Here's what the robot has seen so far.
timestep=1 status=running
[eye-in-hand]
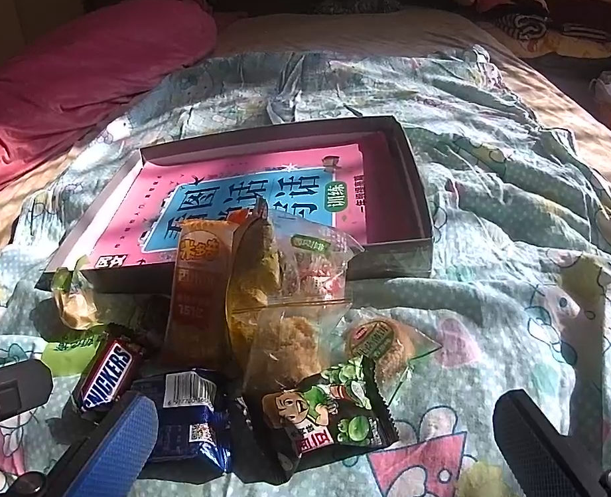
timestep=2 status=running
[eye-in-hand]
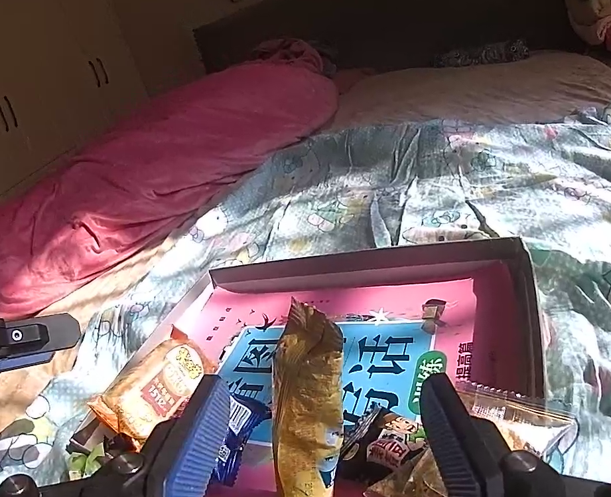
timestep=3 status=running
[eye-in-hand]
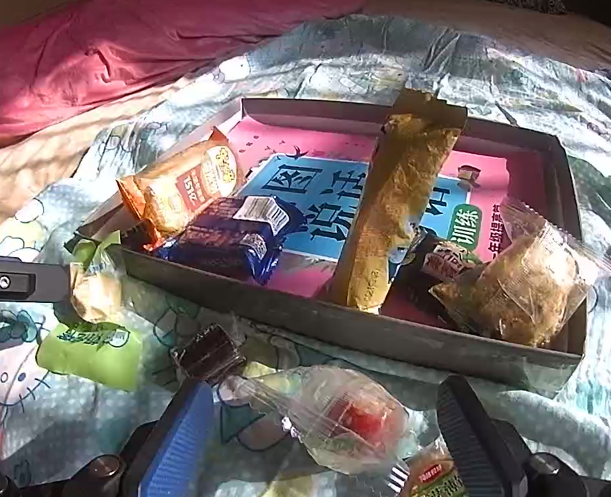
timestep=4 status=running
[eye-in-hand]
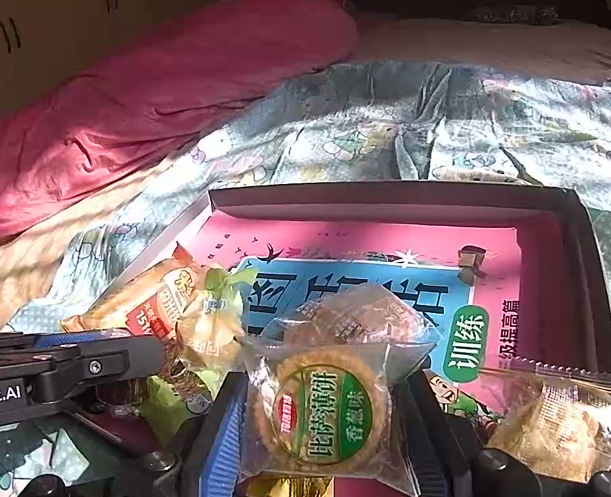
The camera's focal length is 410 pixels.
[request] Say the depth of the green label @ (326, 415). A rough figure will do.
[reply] About 10 cm.
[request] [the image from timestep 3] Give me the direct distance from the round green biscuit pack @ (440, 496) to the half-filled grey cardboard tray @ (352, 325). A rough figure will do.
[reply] About 8 cm.
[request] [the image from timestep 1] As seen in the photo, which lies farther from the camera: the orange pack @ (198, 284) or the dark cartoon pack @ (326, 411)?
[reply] The orange pack.
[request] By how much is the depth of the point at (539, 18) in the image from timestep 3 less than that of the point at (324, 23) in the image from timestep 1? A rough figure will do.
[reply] 32 cm.
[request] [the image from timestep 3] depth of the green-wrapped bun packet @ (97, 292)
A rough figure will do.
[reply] About 21 cm.
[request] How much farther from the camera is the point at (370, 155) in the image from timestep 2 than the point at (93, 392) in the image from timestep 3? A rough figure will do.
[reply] 43 cm.
